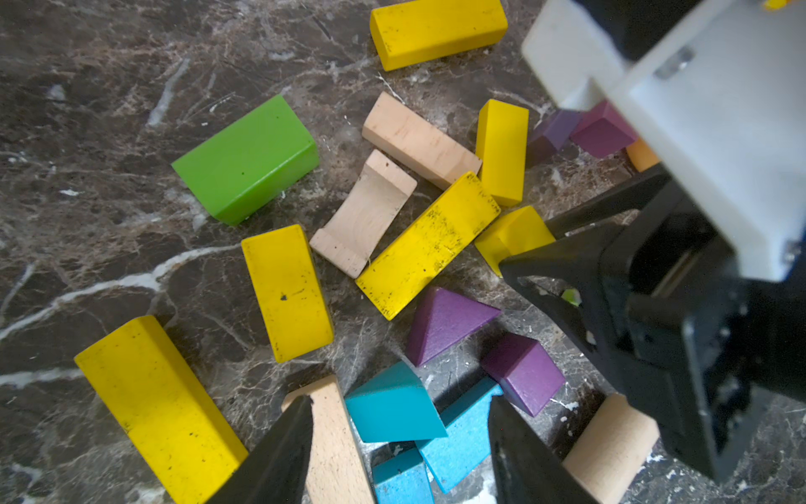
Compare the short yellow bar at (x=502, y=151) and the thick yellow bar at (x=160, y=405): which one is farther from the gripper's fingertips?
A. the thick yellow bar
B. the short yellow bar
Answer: B
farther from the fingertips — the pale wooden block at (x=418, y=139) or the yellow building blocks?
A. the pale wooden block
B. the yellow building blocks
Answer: A
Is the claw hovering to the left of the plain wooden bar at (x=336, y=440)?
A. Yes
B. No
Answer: B
